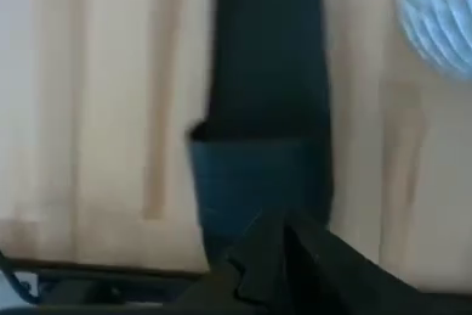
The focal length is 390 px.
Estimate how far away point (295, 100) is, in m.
0.285
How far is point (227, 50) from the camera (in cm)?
27.8
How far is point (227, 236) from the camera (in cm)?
27.9
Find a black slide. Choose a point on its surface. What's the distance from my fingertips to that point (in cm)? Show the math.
Where the fingertips would meet: pixel (282, 224), depth ~ 11.0 cm
Black slide: pixel (260, 140), depth ~ 25.7 cm
Ahead = object depth - fingertip depth = 25.7 - 11.0 = 14.7 cm
Right of the fingertips ~ -0.1 cm
Down from the fingertips ~ -2.9 cm
Total distance = sqrt(ahead**2 + right**2 + down**2) = sqrt(14.7**2 + (-0.1)**2 + (-2.9)**2) = 15.0 cm
